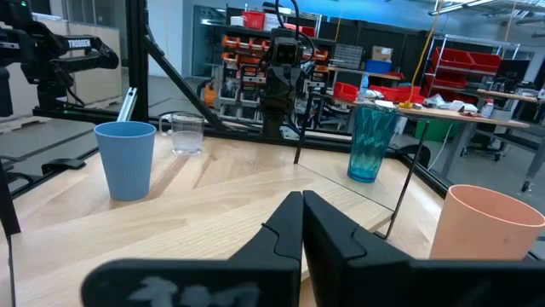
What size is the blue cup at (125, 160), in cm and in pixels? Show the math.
Physical span ≈ 12.1 cm
Endpoints: (125, 122), (125, 199)
Apparent span = 199 - 122 = 77 px
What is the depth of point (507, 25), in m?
4.251
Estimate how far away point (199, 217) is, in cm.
32.5
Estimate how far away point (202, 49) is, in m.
4.865
